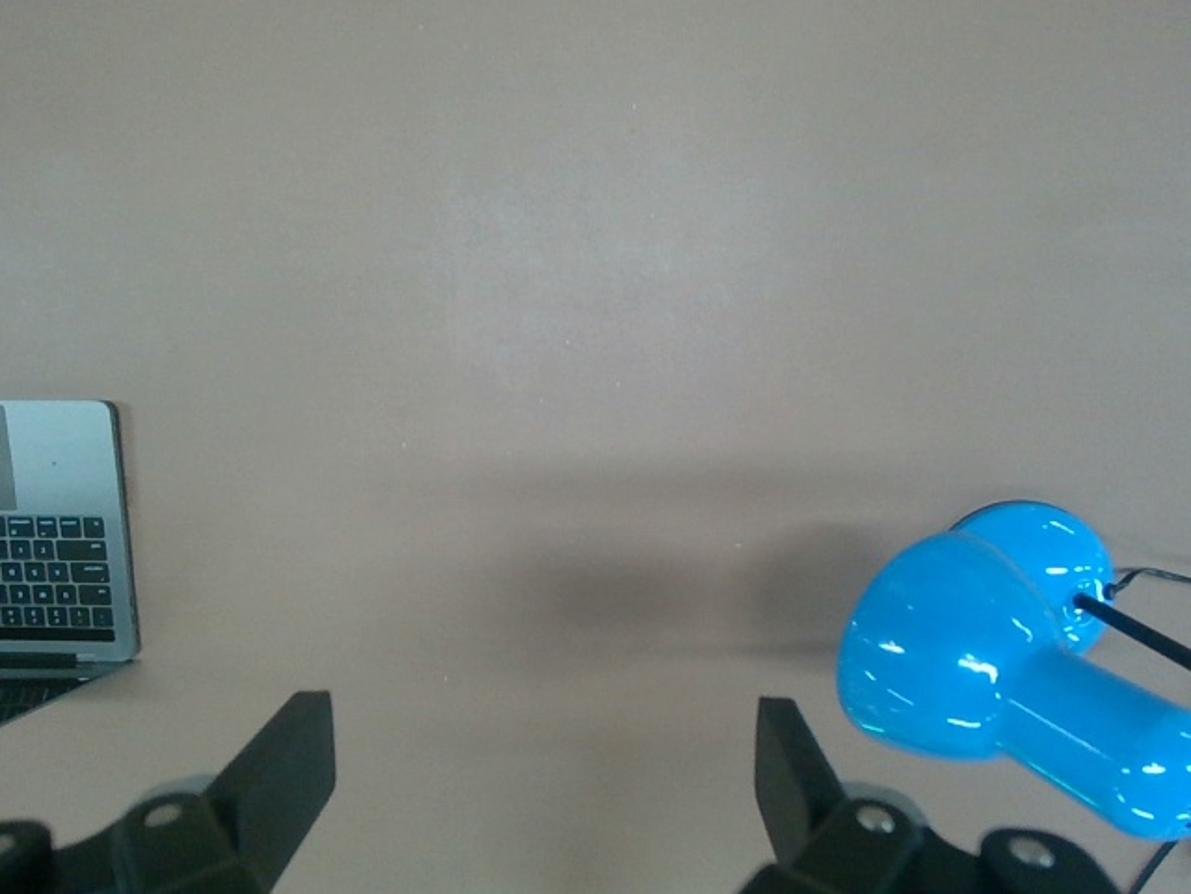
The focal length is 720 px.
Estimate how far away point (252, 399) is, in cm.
55.5
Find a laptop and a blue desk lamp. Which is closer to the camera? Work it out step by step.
Laptop: at (67, 606), depth ≈ 57.4 cm
Blue desk lamp: at (970, 634), depth ≈ 31.9 cm
Compare the depths: 31.9 < 57.4
Closer: blue desk lamp
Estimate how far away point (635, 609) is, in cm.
56.7
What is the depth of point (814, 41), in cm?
50.6
